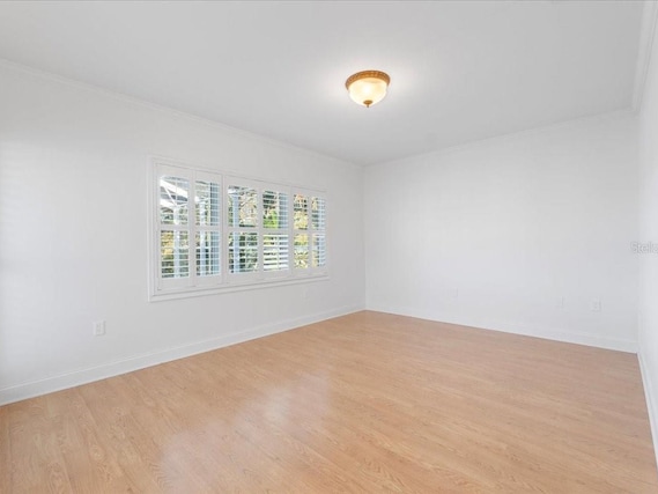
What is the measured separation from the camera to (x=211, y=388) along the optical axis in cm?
264

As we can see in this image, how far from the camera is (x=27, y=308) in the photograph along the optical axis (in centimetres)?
244

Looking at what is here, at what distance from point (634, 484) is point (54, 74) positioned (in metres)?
4.54

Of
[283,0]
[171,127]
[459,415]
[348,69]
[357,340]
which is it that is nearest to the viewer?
[283,0]

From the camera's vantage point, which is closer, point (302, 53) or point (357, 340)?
point (302, 53)

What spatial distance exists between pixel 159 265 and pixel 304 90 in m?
2.15

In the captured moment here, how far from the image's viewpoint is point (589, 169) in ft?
12.2

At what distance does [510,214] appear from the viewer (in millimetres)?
4246

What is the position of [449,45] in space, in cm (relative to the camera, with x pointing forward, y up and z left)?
(233, 141, -84)

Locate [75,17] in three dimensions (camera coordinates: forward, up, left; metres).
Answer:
(1.97, 1.40, 1.55)

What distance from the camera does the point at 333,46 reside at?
2.32 metres

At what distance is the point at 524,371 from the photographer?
2978 millimetres

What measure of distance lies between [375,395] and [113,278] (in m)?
2.47

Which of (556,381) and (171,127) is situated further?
(171,127)

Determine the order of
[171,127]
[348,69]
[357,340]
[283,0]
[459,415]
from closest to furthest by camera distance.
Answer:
[283,0] < [459,415] < [348,69] < [171,127] < [357,340]

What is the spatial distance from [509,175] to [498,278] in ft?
4.32

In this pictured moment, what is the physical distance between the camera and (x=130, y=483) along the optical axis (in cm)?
159

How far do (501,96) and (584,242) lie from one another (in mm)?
1924

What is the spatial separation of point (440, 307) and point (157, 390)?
3774 mm

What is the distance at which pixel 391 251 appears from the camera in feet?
17.8

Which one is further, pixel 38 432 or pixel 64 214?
pixel 64 214

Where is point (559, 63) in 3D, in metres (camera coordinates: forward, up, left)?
(2.58, 1.41, -1.75)

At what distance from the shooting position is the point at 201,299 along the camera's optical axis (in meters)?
3.52
